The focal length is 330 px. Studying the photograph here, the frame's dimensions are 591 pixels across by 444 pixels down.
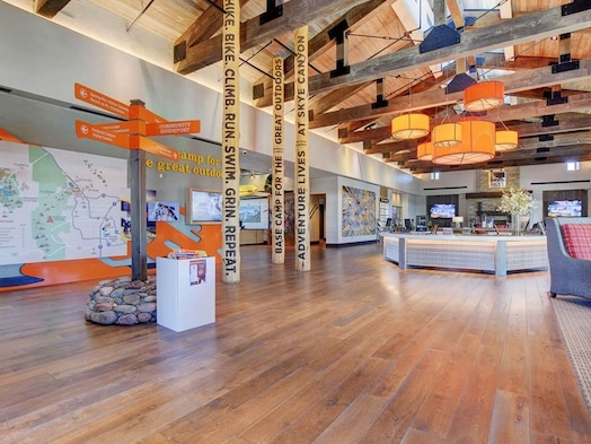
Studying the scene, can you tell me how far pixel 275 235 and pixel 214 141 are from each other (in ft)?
8.64

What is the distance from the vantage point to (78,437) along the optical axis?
1.60 m

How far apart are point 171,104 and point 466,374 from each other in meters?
6.78

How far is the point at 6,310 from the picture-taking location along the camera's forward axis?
4.04m

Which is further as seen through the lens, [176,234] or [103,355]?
[176,234]

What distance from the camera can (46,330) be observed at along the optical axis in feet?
10.7

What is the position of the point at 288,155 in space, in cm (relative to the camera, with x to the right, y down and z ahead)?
(-19, -187, 936)

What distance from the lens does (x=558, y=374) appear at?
2.17 meters

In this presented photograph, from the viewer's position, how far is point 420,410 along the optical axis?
1775 mm

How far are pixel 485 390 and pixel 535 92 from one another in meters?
10.5

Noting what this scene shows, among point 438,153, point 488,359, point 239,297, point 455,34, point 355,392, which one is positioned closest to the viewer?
point 355,392

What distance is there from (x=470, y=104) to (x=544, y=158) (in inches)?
529

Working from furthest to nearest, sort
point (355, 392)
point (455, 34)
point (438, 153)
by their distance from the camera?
1. point (438, 153)
2. point (455, 34)
3. point (355, 392)

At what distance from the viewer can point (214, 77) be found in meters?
7.64

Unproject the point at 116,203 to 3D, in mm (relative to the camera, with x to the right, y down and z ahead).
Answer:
(-3440, -342, 6502)

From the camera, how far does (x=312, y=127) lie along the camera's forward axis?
32.8ft

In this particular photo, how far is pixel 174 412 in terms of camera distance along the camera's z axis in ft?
5.88

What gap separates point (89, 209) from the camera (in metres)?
6.12

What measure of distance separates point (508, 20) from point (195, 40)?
18.1 feet

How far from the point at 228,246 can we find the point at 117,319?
2.48m

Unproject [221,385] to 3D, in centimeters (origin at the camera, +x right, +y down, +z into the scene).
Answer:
(-47, 104, 210)

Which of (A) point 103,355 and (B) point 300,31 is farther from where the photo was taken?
(B) point 300,31

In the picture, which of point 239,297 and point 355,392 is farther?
point 239,297
